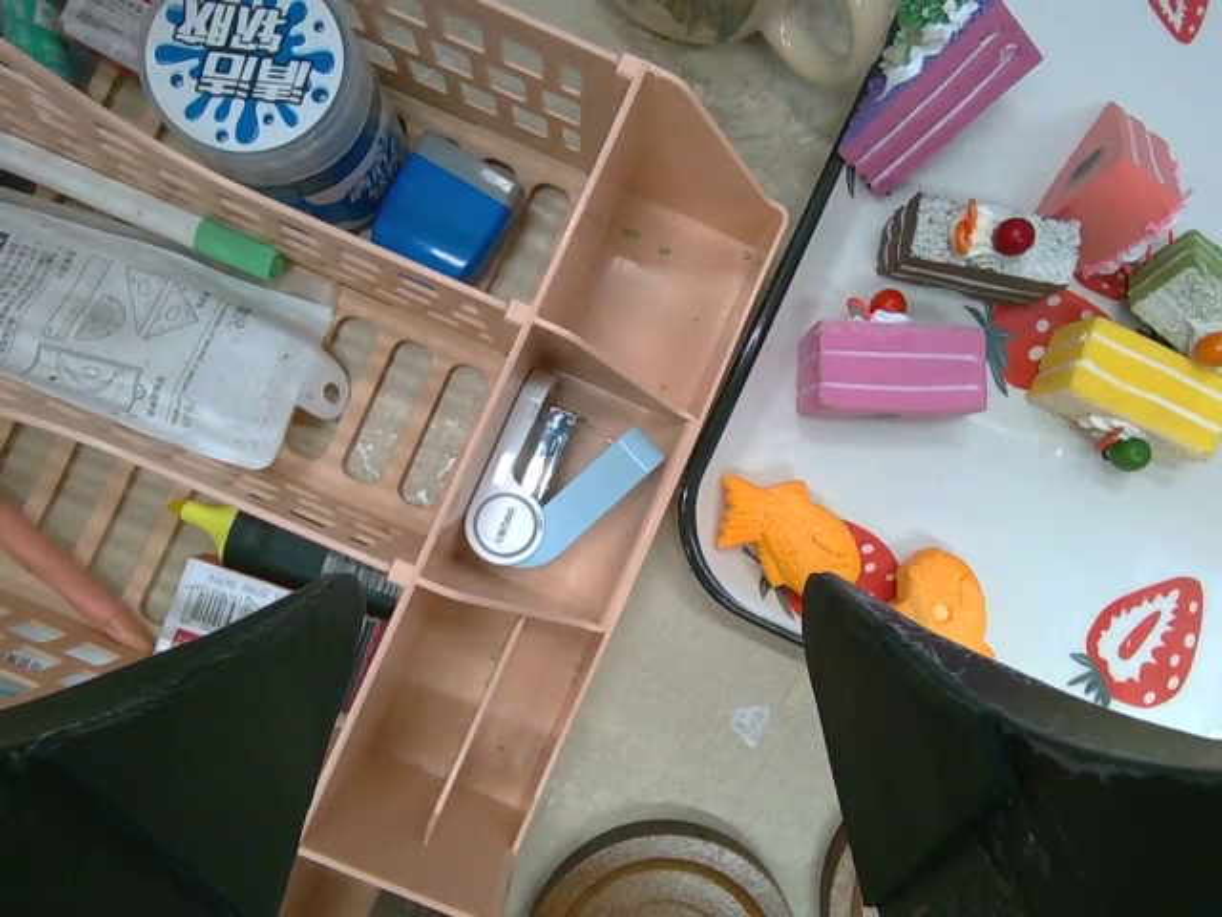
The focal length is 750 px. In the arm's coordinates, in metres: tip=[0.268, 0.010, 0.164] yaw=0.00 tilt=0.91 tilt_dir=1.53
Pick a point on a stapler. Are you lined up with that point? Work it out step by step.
Stapler: pixel (520, 526)
Spot straight below the gripper: (575, 561)
Gap right in the image ≈ -0.018 m
Gap up in the image ≈ 0.013 m
Image right, in the arm's axes = (cos(yaw), sin(yaw)) = (cos(0.00), sin(0.00)) = (1.000, 0.000)
Image up, in the arm's axes = (-sin(yaw), cos(yaw)) = (0.000, 1.000)
Move = gap right × image right + gap up × image up = -0.018 × (1.000, 0.000) + 0.013 × (0.000, 1.000) = (-0.018, 0.013) m
Goal = tip + move = (0.268, 0.010) + (-0.018, 0.013) = (0.250, 0.023) m
Distance to move = √((-0.018)² + 0.013²) = 0.022 m
Lined up (within 0.02 m)? 0.022 ≥ 0.02, so no
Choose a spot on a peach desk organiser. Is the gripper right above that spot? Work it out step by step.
Peach desk organiser: pixel (482, 705)
Spot straight below the gripper: (575, 561)
Gap right in the image ≈ -0.030 m
Gap up in the image ≈ -0.043 m
Image right, in the arm's axes = (cos(yaw), sin(yaw)) = (cos(0.00), sin(0.00)) = (1.000, 0.000)
Image up, in the arm's axes = (-sin(yaw), cos(yaw)) = (0.000, 1.000)
Move = gap right × image right + gap up × image up = -0.030 × (1.000, 0.000) + (-0.043) × (0.000, 1.000) = (-0.030, -0.043) m
Goal = tip + move = (0.268, 0.010) + (-0.030, -0.043) = (0.238, -0.033) m
Distance to move = √((-0.030)² + (-0.043)²) = 0.052 m
Lined up (within 0.02 m)? 0.052 ≥ 0.02, so no
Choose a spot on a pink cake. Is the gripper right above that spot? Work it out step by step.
Pink cake: pixel (860, 367)
Spot straight below the gripper: (575, 561)
Gap right in the image ≈ 0.105 m
Gap up in the image ≈ 0.071 m
Image right, in the arm's axes = (cos(yaw), sin(yaw)) = (cos(0.00), sin(0.00)) = (1.000, 0.000)
Image up, in the arm's axes = (-sin(yaw), cos(yaw)) = (0.000, 1.000)
Move = gap right × image right + gap up × image up = 0.105 × (1.000, 0.000) + 0.071 × (0.000, 1.000) = (0.105, 0.071) m
Goal = tip + move = (0.268, 0.010) + (0.105, 0.071) = (0.373, 0.081) m
Distance to move = √(0.105² + 0.071²) = 0.127 m
Lined up (within 0.02 m)? 0.127 ≥ 0.02, so no
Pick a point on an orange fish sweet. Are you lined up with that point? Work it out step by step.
Orange fish sweet: pixel (799, 539)
Spot straight below the gripper: (575, 561)
Gap right in the image ≈ 0.084 m
Gap up in the image ≈ 0.007 m
Image right, in the arm's axes = (cos(yaw), sin(yaw)) = (cos(0.00), sin(0.00)) = (1.000, 0.000)
Image up, in the arm's axes = (-sin(yaw), cos(yaw)) = (0.000, 1.000)
Move = gap right × image right + gap up × image up = 0.084 × (1.000, 0.000) + 0.007 × (0.000, 1.000) = (0.084, 0.007) m
Goal = tip + move = (0.268, 0.010) + (0.084, 0.007) = (0.352, 0.017) m
Distance to move = √(0.084² + 0.007²) = 0.084 m
Lined up (within 0.02 m)? 0.084 ≥ 0.02, so no
